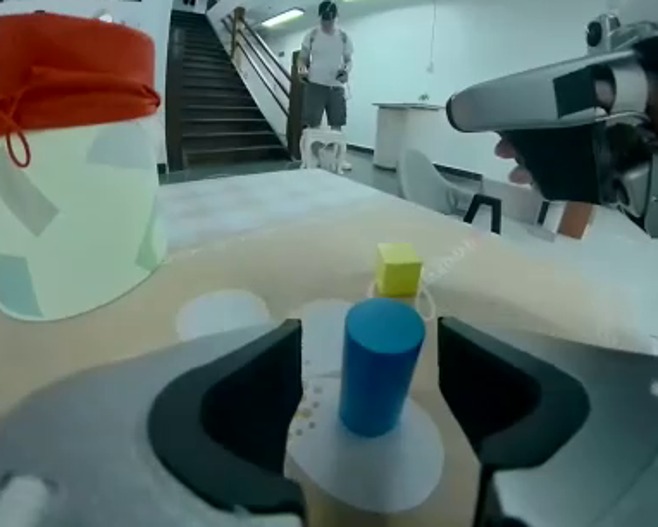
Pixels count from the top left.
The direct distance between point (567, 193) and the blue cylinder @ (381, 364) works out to 16.5 centimeters.
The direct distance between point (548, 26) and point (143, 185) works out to 329.8 centimeters.
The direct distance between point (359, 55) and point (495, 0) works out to 210.9 centimeters.
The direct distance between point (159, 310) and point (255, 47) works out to 455.8 centimeters.
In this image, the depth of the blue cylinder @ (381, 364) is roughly 8.8 centimeters.
